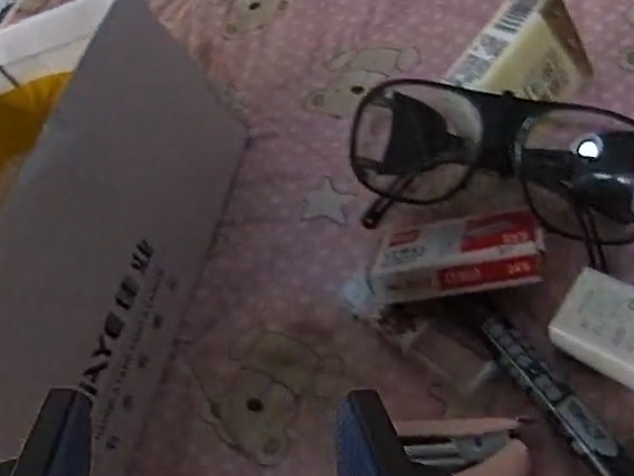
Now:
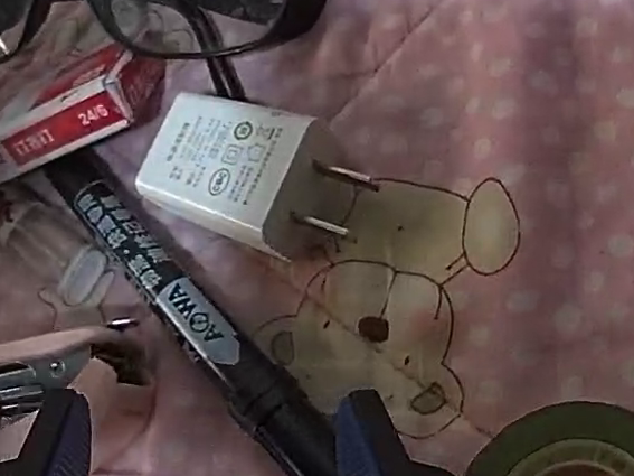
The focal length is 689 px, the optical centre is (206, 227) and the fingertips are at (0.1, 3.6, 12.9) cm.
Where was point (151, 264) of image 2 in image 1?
[553, 383]
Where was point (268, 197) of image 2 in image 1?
out of view
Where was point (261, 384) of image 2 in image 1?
[630, 471]
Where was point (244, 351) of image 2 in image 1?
[618, 448]
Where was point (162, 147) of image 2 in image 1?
[573, 303]
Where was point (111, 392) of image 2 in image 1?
[517, 466]
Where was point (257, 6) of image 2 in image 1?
[627, 213]
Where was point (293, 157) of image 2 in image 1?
out of view
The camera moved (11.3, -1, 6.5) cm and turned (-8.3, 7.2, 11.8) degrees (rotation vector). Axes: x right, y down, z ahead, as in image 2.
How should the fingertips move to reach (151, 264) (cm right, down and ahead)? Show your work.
In image 1: (553, 383)
Lens distortion: too large to triangulate
Depth by eye ≈ 17.1 cm
Right of the camera = (x - centre x) * depth / focal length = (151 - 206) * 17.1 / 689 = -1.4 cm
Down from the camera = (y - centre y) * depth / focal length = (264 - 227) * 17.1 / 689 = 0.9 cm
From the fingertips = (right, down, depth) - fingertips = (-1.4, 0.9, 17.1) - (0.1, 3.6, 12.9) = (-1.5, -2.7, 4.2) cm
Between the fingers? no
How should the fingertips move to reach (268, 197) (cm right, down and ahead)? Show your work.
In image 1: out of view, so can't triangulate
Depth by eye ≈ 14.8 cm
Right of the camera = (x - centre x) * depth / focal length = (268 - 206) * 14.8 / 689 = 1.3 cm
Down from the camera = (y - centre y) * depth / focal length = (197 - 227) * 14.8 / 689 = -0.6 cm
From the fingertips = (right, down, depth) - fingertips = (1.3, -0.6, 14.8) - (0.1, 3.6, 12.9) = (1.2, -4.2, 1.9) cm
Between the fingers? no
